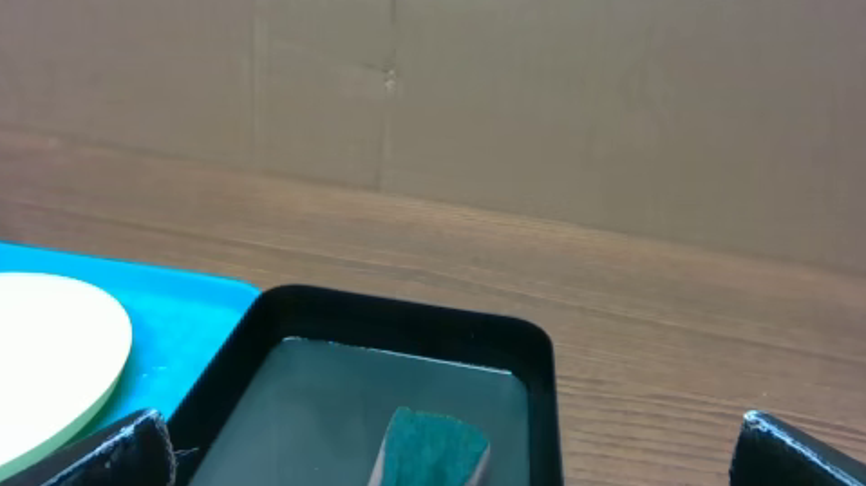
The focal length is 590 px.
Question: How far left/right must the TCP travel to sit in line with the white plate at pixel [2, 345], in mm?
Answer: From here, 272 mm left.

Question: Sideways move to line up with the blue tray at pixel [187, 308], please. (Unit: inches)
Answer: From here, 7.4 in left.

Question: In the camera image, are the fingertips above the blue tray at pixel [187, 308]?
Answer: No.

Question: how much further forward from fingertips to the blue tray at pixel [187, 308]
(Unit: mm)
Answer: 281 mm in the pointing direction.

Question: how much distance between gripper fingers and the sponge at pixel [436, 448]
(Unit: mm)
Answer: About 211 mm from the sponge at pixel [436, 448].

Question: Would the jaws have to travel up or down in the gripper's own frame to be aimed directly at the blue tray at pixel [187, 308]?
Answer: It's down in the gripper's frame.

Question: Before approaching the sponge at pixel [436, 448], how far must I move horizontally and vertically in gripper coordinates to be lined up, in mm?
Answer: It's 7 mm left and 150 mm down in the gripper's frame.

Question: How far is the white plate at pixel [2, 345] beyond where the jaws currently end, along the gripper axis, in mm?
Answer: About 217 mm along the axis.

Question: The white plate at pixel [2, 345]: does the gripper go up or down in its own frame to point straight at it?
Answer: Shift down.

